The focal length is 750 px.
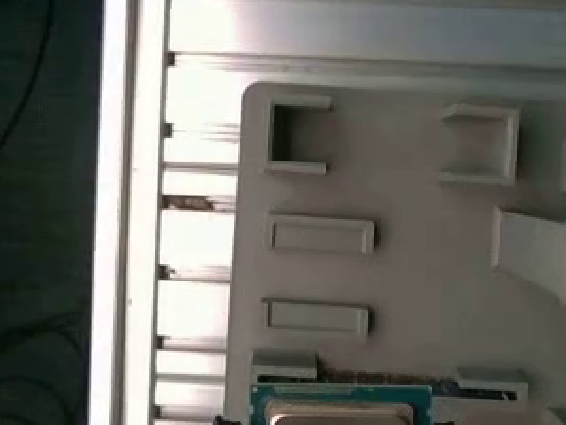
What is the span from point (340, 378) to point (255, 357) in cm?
4.7

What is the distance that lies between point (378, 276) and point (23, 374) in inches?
41.07

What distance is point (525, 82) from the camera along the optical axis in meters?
0.407

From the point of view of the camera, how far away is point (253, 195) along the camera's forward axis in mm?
408

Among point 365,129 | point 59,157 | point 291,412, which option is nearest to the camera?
point 291,412

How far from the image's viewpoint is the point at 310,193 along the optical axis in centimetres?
40.7

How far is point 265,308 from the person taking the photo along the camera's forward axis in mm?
400

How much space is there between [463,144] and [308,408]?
27.8 centimetres

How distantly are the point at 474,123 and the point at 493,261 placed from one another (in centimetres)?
7.6

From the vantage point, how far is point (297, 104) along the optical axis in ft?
1.236

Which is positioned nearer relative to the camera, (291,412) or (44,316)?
(291,412)

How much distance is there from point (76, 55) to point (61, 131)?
0.130m

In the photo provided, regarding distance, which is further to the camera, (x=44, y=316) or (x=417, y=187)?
(x=44, y=316)

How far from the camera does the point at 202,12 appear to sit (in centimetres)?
41.1

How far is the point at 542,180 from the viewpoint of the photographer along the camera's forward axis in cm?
40.4

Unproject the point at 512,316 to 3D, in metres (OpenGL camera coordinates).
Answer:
(0.126, -0.056, -0.410)

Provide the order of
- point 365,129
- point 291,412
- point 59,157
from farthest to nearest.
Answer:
point 59,157
point 365,129
point 291,412

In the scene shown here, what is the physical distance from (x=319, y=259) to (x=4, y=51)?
101.9 cm

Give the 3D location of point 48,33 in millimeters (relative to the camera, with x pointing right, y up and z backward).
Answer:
(-397, 303, -1248)

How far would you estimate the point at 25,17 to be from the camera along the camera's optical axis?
1.246m

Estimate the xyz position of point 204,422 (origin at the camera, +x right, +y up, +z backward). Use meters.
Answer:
(-0.044, -0.118, -0.428)

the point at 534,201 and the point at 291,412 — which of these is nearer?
the point at 291,412

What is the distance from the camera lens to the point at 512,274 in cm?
40.8
